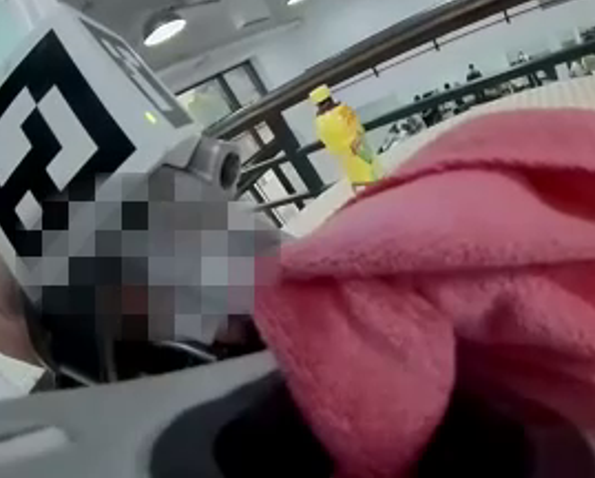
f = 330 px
Let me know whether the spot at pixel [109, 202] is farther from the camera than 28 centimeters. True or false?
false
How far away from the viewer does the spot at pixel [118, 164] sit?
12.7 centimeters
Give the depth of the spot at pixel [525, 38] relative to the camera.
445.7 centimeters
What distance is the spot at pixel [567, 100] from the camera at?
40.8 centimeters
Is the spot at pixel [144, 248] nearer the camera than the spot at pixel [206, 202] is? True or false?
true
Tell me if the spot at pixel [235, 295] is nearer to the camera than 9 centimeters. True or false?
false
